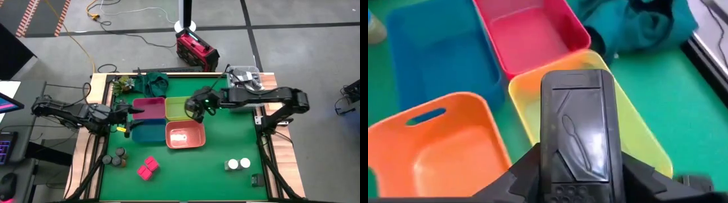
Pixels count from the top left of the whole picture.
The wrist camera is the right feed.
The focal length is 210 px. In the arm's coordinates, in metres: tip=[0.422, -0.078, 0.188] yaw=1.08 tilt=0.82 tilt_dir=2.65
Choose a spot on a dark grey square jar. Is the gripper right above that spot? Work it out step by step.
Dark grey square jar: pixel (580, 137)
Going straight down, the gripper lands at: (574, 152)
Gap right in the image ≈ 0.000 m
Gap up in the image ≈ -0.004 m
Image right, in the arm's axes = (cos(yaw), sin(yaw)) = (cos(1.08), sin(1.08)) = (0.471, 0.882)
Image up, in the arm's axes = (-sin(yaw), cos(yaw)) = (-0.882, 0.471)
Move = gap right × image right + gap up × image up = 0.000 × (0.471, 0.882) + (-0.004) × (-0.882, 0.471) = (0.004, -0.002) m
Target = tip + move = (0.422, -0.078) + (0.004, -0.002) = (0.426, -0.080) m
Distance to move = √(0.004² + (-0.002)²) = 0.004 m
Lined up (within 0.02 m)? 0.004 < 0.02, so yes
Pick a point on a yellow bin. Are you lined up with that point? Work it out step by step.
Yellow bin: pixel (643, 144)
Going straight down, the gripper lands at: (574, 152)
Gap right in the image ≈ 0.097 m
Gap up in the image ≈ 0.052 m
Image right, in the arm's axes = (cos(yaw), sin(yaw)) = (cos(1.08), sin(1.08)) = (0.471, 0.882)
Image up, in the arm's axes = (-sin(yaw), cos(yaw)) = (-0.882, 0.471)
Move = gap right × image right + gap up × image up = 0.097 × (0.471, 0.882) + 0.052 × (-0.882, 0.471) = (0.000, 0.110) m
Target = tip + move = (0.422, -0.078) + (0.000, 0.110) = (0.422, 0.032) m
Distance to move = √(0.000² + 0.110²) = 0.110 m
Lined up (within 0.02 m)? 0.110 ≥ 0.02, so no
